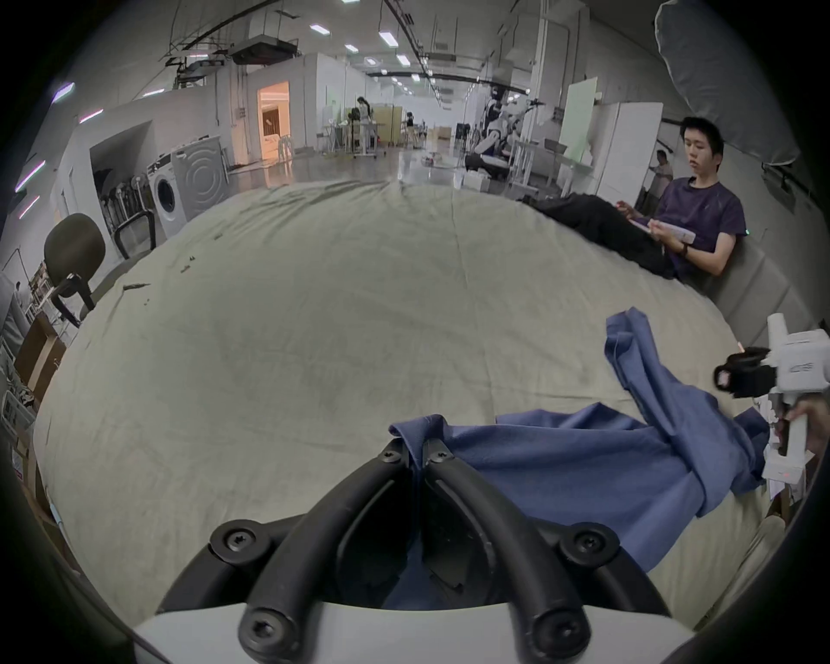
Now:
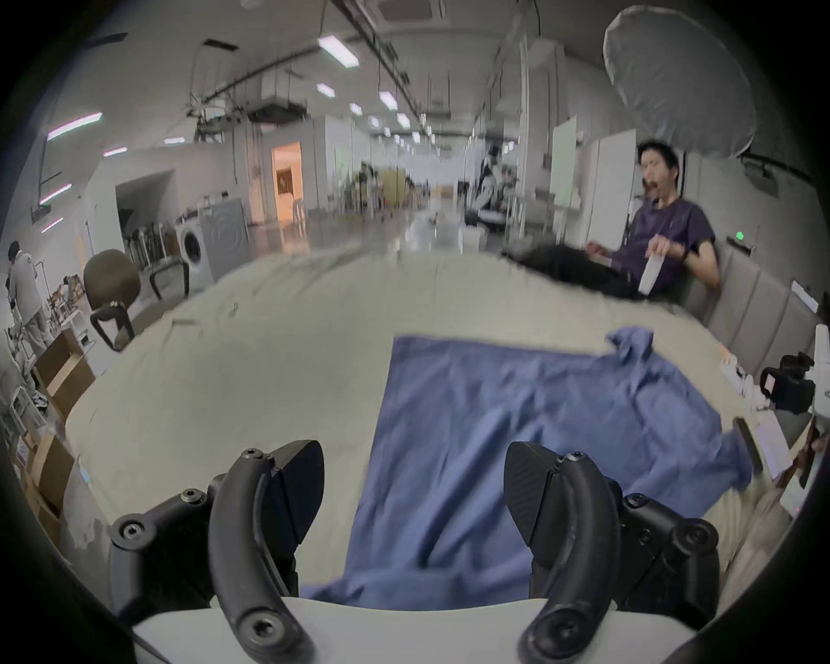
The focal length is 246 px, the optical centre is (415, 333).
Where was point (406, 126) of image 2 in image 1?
[406, 66]
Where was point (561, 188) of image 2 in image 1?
[572, 143]
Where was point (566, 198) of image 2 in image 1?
[576, 153]
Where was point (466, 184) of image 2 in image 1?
[466, 127]
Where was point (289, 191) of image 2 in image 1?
[276, 131]
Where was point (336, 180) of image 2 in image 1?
[327, 117]
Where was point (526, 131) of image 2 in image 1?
[538, 83]
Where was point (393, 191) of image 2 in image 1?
[388, 129]
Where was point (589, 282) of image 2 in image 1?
[626, 249]
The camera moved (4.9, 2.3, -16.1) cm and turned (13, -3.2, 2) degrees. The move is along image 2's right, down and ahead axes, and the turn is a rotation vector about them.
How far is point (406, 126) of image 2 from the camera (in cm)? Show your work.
Match in image 1: (406, 66)
Lens distortion: too large to triangulate
Depth by eye ≈ 520.2 cm
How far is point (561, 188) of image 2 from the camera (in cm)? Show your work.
Match in image 1: (572, 143)
Lens distortion: too large to triangulate
Depth by eye ≈ 310.6 cm
